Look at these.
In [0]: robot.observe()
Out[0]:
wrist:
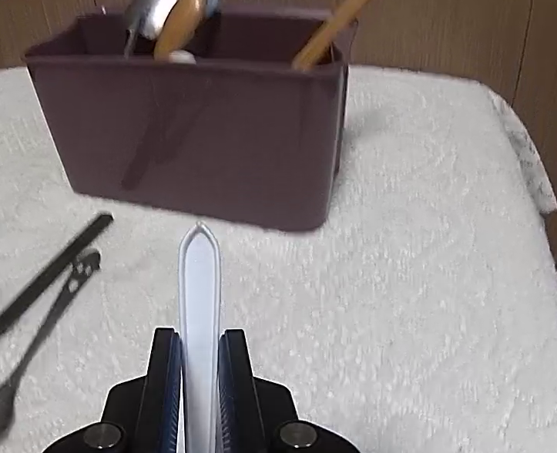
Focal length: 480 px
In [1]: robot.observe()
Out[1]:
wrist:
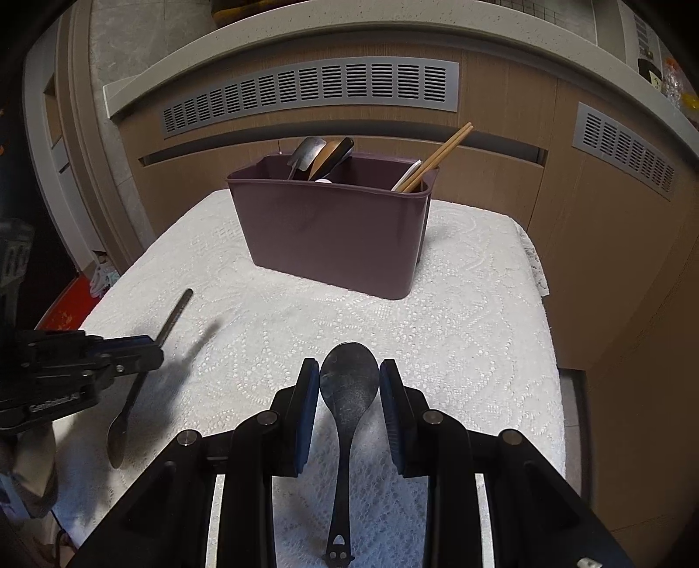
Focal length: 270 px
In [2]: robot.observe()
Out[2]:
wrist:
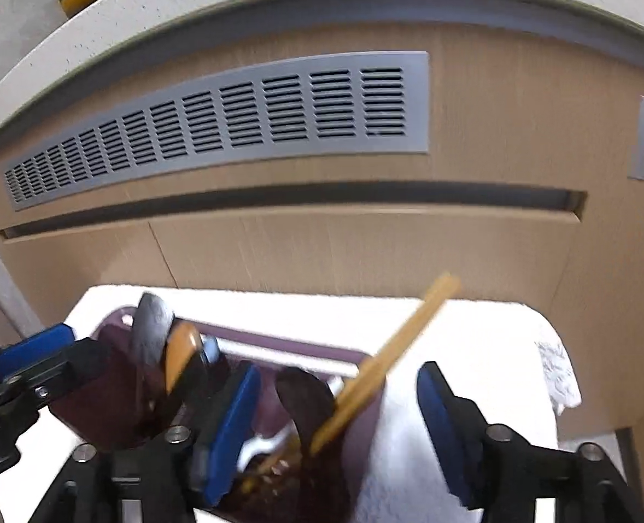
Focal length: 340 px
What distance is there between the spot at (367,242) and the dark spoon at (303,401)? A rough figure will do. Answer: 193 mm
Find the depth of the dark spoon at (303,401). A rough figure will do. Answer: 131 mm
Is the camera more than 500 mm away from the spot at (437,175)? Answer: no
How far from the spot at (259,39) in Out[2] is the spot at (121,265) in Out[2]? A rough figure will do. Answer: 326 mm
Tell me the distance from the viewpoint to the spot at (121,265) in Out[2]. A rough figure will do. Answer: 387 mm
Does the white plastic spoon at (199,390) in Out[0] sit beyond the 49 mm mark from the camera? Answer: yes
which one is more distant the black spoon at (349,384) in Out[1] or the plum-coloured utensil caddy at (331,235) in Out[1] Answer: the plum-coloured utensil caddy
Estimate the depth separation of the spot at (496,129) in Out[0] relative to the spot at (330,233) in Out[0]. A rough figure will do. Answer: 83 mm
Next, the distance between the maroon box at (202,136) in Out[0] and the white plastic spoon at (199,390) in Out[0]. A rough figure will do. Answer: 158 mm
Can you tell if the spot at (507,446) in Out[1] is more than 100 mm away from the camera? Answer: no
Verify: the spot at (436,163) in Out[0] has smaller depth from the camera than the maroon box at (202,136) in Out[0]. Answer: no
